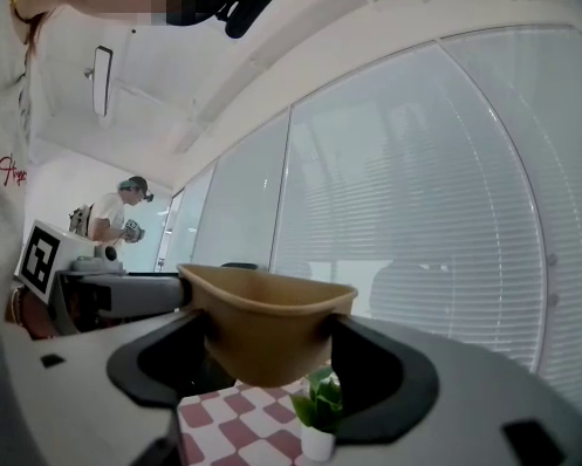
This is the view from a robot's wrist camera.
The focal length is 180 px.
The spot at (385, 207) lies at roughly 630 mm from the camera.
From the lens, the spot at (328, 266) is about 719 mm away.
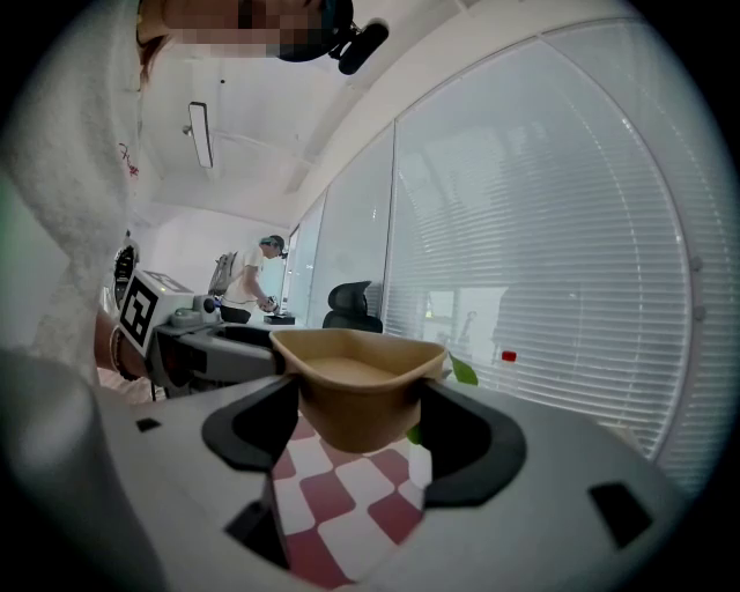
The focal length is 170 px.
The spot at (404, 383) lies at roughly 78 mm from the camera.
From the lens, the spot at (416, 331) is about 680 mm away.
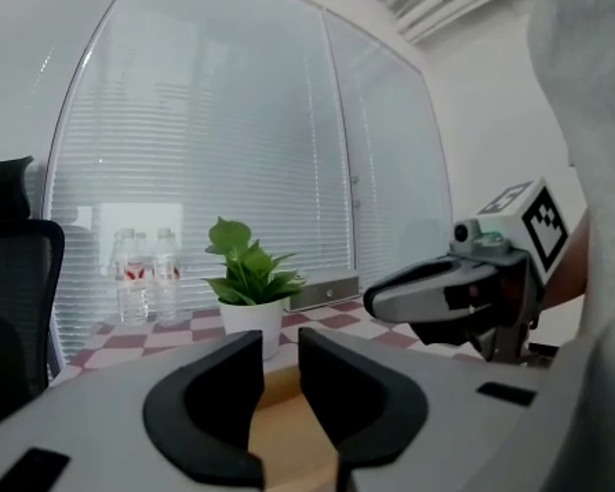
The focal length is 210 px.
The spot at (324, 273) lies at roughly 674 mm from the camera.
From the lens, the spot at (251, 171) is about 652 mm away.
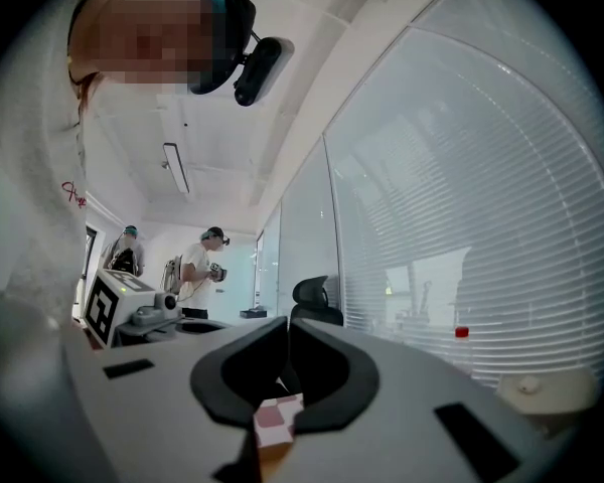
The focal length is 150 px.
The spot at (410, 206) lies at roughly 512 mm from the camera.
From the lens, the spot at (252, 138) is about 2131 mm away.
